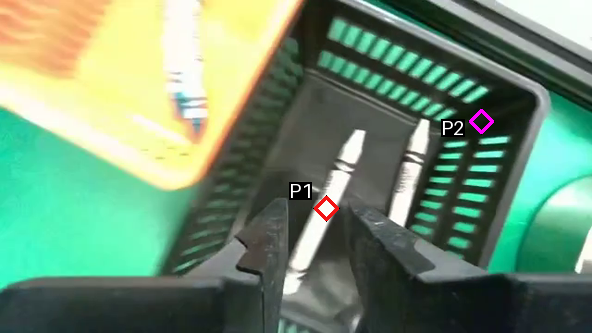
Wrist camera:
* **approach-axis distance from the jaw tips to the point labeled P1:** 0.046 m
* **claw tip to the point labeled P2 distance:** 0.096 m
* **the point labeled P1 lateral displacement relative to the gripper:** 0.006 m to the right
